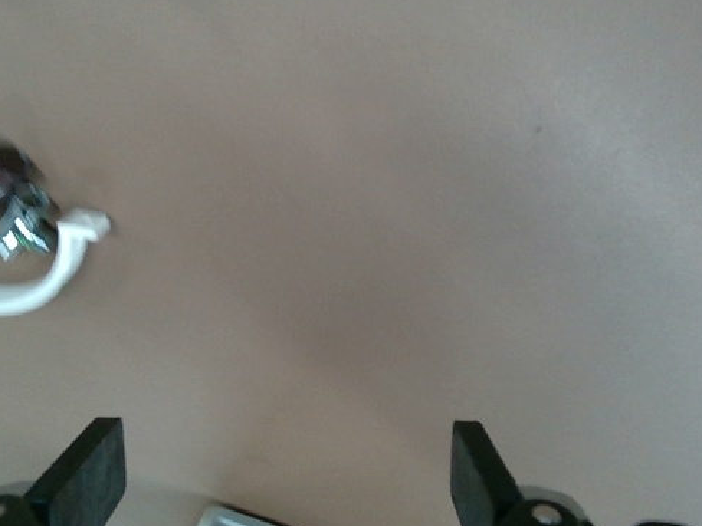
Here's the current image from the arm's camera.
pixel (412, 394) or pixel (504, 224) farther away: Pixel (412, 394)
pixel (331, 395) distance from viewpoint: 19 inches
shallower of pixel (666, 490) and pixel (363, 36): Pixel (363, 36)
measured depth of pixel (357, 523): 23 inches
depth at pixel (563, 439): 20 inches
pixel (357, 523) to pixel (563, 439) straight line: 9 inches
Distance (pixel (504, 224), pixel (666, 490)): 13 inches
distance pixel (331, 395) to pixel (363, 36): 12 inches
